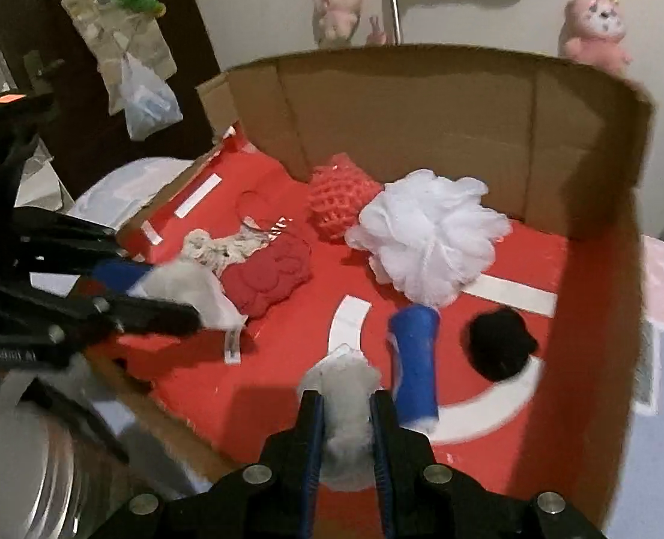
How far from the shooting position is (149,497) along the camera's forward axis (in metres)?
0.062

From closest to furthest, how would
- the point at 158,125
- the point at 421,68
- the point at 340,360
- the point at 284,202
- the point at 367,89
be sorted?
1. the point at 340,360
2. the point at 421,68
3. the point at 367,89
4. the point at 284,202
5. the point at 158,125

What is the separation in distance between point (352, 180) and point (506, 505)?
24.1 centimetres

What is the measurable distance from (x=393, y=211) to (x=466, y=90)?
0.105 meters

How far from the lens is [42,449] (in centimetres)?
8.2

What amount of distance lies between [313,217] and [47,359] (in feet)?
0.830

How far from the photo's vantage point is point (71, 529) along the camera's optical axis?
0.076 meters

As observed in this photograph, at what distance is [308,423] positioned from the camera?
96mm

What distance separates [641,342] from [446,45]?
209 millimetres

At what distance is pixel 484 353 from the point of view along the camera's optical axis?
0.184 m

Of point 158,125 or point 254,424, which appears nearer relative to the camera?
point 254,424

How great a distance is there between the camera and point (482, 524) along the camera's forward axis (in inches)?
2.14

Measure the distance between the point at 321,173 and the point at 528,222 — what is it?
171 mm

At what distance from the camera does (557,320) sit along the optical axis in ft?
0.671

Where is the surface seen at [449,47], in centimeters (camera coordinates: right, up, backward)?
(7.6, 15.1, -20.7)

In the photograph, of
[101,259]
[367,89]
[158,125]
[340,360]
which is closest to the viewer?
[340,360]

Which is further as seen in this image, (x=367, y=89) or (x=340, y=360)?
(x=367, y=89)

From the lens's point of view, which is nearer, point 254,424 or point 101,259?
point 101,259

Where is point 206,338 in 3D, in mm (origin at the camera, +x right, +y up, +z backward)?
(-92, -49, -256)

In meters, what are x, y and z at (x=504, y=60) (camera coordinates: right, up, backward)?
(0.108, 0.138, -0.192)

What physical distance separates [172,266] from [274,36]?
1.355 metres

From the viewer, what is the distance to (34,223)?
16.7 centimetres

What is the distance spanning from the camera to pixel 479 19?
82.0 centimetres
